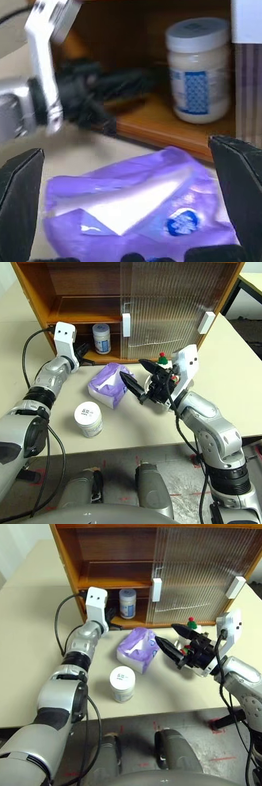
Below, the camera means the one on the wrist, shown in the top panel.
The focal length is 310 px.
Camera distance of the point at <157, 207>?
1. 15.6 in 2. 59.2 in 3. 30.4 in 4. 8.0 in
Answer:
4
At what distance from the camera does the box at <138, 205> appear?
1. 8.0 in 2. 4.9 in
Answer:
1
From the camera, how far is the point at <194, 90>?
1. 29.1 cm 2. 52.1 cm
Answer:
1
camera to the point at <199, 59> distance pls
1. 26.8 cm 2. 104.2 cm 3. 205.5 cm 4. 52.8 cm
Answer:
1
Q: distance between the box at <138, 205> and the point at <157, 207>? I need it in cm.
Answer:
1.2 cm
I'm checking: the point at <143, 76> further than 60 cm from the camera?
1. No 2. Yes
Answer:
1
